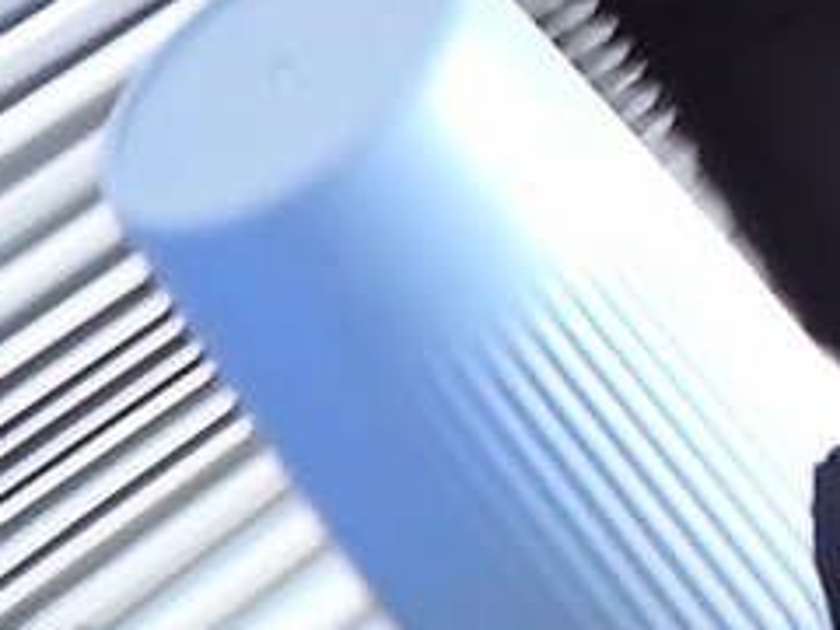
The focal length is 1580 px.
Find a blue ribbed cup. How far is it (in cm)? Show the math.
Location: (547, 407)
Endpoints: (321, 512), (683, 197)
Size in pixels = √((683 − 321)² + (512 − 197)²) = 480 px
Physical size ≈ 7.8 cm
Depth = focal length × physical size / size in pixels = 1580 × 7.8 / 480 = 25.7 cm
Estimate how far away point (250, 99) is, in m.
0.258
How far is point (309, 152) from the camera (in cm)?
23.9
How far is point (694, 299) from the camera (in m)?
0.247
